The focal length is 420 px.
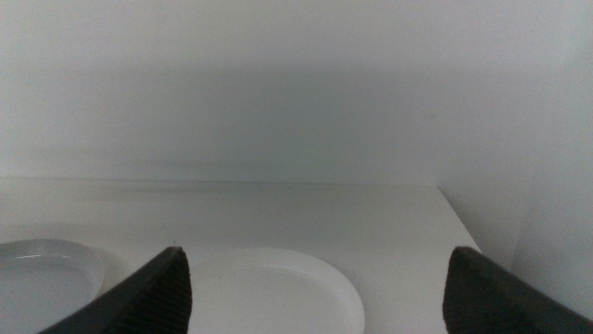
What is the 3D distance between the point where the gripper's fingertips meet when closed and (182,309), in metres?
0.037

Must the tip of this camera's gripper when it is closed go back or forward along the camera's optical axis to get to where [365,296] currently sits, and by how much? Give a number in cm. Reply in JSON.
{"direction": "forward", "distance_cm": 30.0}

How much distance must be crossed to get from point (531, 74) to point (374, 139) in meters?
0.231

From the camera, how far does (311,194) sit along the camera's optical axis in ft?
2.081

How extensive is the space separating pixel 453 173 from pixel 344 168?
16.9 cm

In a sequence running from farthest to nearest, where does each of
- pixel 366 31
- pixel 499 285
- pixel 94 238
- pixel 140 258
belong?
1. pixel 366 31
2. pixel 94 238
3. pixel 140 258
4. pixel 499 285

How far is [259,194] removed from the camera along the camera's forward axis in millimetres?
632

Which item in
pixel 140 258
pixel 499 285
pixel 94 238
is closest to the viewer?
pixel 499 285

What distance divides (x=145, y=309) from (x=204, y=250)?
416 mm

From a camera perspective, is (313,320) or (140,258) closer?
(313,320)

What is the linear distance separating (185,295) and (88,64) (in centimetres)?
58.2

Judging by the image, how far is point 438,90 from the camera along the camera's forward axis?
1.970ft

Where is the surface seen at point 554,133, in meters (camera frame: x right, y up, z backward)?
(0.372, 0.051, -0.592)

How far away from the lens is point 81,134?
0.643 meters

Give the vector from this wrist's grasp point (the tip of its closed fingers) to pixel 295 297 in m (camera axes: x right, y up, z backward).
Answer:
(-0.003, -0.095, -0.296)

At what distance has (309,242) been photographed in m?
0.510

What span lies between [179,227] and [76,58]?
0.948ft

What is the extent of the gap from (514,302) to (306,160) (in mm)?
563

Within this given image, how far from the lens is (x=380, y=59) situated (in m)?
0.586

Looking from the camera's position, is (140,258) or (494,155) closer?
(140,258)

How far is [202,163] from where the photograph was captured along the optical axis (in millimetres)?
656

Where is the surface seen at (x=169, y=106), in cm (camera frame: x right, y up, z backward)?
(-18.0, 9.3, -62.1)

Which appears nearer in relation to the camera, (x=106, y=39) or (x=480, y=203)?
(x=106, y=39)

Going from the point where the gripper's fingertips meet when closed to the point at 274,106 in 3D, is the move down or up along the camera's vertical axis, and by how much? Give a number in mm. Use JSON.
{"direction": "up", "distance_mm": 125}

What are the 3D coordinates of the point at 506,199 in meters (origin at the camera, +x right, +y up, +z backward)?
(0.340, -0.047, -0.662)

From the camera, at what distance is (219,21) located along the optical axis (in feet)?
1.882

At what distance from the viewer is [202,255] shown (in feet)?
1.576
